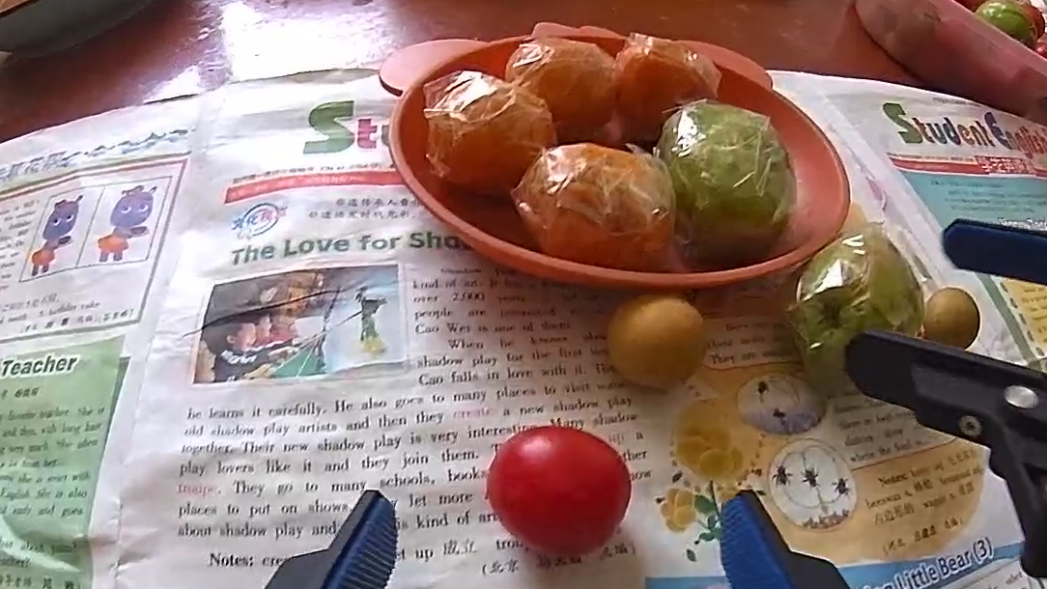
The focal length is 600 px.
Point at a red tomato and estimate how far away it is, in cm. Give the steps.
Position in the image: (557, 485)
Edge pixels: (489, 467), (625, 512)
Span in pixels = sqrt((625 - 489)^2 + (512 - 467)^2) = 143 px
Real span ≈ 3.0 cm
Distance from the camera = focal length * real span / span in pixels = 600 * 3.0 / 143 = 12.6 cm
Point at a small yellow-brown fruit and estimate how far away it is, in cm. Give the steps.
Position in the image: (654, 332)
Edge pixels: (608, 341), (706, 341)
Span in pixels = 706 - 608 = 98 px
Real span ≈ 2.5 cm
Distance from the camera = focal length * real span / span in pixels = 600 * 2.5 / 98 = 15.3 cm
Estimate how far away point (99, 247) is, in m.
0.163
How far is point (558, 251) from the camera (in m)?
0.156
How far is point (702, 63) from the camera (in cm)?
19.7
